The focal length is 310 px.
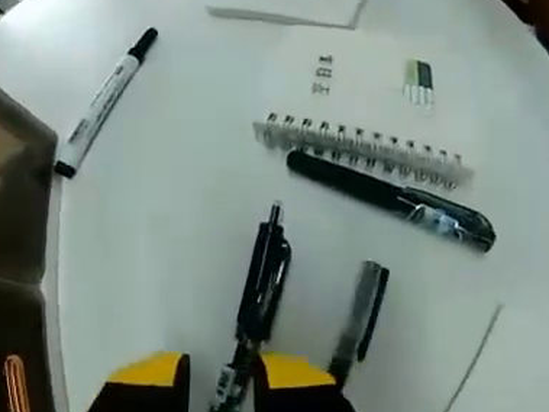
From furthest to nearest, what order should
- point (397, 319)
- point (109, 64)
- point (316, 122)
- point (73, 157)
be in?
point (109, 64) > point (73, 157) > point (316, 122) > point (397, 319)

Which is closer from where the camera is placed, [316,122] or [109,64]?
[316,122]

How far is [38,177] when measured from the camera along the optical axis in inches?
5.67

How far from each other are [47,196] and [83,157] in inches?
1.36

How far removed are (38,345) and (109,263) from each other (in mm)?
64

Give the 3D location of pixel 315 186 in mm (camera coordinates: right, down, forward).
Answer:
(18, -9, 138)

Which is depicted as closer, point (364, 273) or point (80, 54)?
point (364, 273)

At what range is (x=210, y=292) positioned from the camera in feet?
0.419

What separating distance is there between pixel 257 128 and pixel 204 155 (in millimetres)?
30

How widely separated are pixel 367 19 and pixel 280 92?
9.5 cm

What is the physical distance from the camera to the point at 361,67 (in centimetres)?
14.6

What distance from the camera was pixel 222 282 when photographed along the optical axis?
0.129 metres

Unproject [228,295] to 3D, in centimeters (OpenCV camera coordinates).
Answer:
(-1.9, 3.8, 12.6)

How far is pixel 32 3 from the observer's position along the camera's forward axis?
0.326 meters

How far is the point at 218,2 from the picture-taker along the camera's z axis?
19.0 centimetres

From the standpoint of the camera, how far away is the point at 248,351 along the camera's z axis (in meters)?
0.113

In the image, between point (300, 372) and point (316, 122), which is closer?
point (300, 372)

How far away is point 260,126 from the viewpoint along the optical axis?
0.143 m

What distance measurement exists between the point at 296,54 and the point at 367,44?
0.042m

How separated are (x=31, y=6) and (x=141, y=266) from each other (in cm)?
55.1

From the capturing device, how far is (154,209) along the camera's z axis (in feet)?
0.476

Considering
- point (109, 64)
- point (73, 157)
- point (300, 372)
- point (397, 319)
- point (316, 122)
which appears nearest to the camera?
point (300, 372)

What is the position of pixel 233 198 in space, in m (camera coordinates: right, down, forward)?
(-0.019, -0.004, 0.141)
